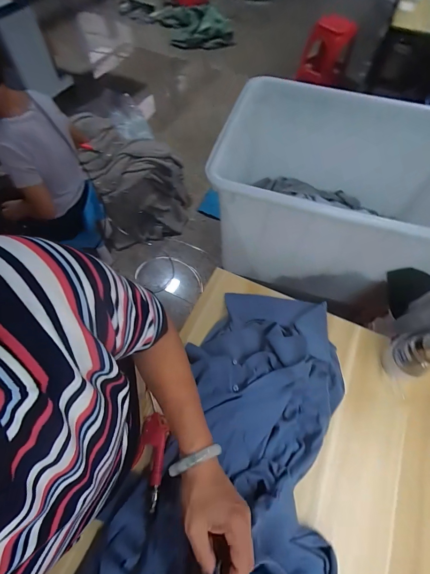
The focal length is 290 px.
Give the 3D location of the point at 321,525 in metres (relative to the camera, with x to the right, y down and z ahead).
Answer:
(0.198, 0.445, 0.539)

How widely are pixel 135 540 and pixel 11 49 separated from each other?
250.9 cm

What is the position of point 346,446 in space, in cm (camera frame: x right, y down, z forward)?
(27.6, 33.6, 60.8)

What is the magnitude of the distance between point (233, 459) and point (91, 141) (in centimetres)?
175.9

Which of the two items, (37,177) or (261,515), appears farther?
(37,177)

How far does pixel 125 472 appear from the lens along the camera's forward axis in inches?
21.98

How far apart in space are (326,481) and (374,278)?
80.0 centimetres

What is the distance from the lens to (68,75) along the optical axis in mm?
2080

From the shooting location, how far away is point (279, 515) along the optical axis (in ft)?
1.533

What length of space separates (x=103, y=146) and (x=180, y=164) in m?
0.457

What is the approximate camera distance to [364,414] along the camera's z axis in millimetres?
638

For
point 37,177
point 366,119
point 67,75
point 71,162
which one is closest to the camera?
point 37,177

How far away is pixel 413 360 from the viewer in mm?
612

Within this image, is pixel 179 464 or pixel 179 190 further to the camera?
pixel 179 190

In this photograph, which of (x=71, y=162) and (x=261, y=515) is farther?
(x=71, y=162)

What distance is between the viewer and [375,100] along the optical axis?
4.167ft

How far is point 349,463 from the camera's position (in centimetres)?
58.8

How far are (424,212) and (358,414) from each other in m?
1.268

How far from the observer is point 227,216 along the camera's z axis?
1.481m

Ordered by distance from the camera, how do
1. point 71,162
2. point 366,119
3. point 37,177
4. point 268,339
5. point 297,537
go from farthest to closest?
point 366,119
point 71,162
point 37,177
point 268,339
point 297,537

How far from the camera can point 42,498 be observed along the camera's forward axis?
23.5cm

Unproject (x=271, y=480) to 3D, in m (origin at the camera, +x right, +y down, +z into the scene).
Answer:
(0.099, 0.342, 0.511)

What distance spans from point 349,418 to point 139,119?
7.430ft
